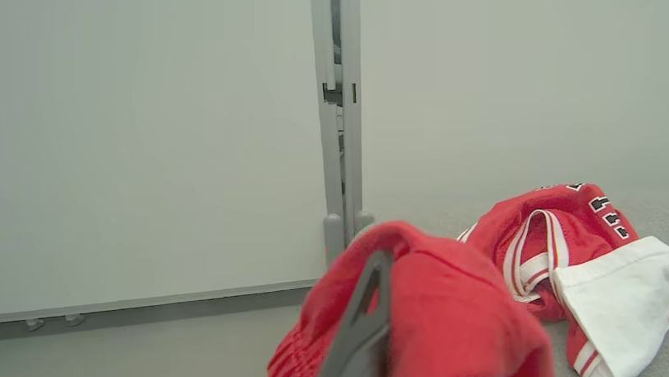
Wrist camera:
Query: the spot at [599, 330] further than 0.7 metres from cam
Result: Nope.
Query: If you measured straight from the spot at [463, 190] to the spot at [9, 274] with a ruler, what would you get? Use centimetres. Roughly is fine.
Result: 94 centimetres.
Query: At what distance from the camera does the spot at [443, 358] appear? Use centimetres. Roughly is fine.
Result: 7 centimetres.
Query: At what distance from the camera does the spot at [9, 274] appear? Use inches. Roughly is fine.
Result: 33 inches.
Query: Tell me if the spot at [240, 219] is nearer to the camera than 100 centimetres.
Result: Yep.
